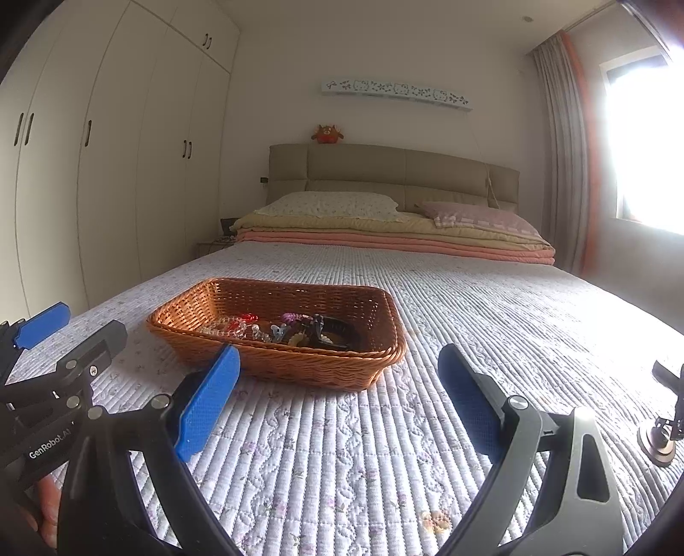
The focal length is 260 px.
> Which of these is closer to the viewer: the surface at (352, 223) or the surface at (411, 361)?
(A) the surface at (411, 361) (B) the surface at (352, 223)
A
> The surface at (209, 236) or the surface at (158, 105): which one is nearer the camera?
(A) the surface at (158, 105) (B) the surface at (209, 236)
A
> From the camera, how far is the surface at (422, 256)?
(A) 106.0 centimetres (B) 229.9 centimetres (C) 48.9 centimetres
A
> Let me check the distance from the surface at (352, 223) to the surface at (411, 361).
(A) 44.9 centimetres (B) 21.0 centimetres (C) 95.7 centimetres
C
